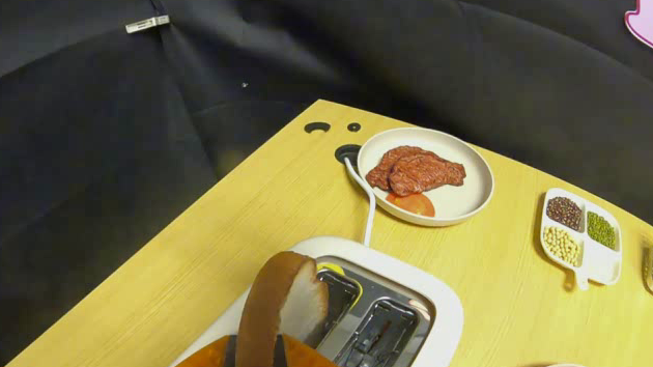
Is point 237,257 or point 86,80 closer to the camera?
point 237,257

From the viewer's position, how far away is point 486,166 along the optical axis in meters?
0.491

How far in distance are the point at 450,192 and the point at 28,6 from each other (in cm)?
82.1

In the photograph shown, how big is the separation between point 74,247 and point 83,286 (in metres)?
0.136

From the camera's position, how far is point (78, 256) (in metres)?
0.621

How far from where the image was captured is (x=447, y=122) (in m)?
0.625

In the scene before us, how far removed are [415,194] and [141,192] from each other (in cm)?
64.1

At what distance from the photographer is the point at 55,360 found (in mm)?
247

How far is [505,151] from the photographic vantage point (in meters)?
0.591

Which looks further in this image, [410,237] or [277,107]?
[277,107]

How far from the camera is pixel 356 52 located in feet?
2.025

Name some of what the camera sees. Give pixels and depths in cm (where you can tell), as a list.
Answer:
- white cord (370,219)
- toaster (417,307): 17.3 cm
- wooden table (168,285): 35.2 cm
- white plate (471,200): 46.1 cm
- divided dish (581,237)

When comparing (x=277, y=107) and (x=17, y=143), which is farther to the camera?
(x=277, y=107)

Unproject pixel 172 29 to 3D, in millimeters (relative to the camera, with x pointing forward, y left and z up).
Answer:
(665, 338, 426)

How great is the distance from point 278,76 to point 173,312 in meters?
0.619

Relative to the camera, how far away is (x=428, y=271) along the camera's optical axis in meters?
0.375

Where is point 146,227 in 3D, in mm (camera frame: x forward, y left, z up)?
(788, 464, -129)

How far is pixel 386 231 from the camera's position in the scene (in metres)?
0.423
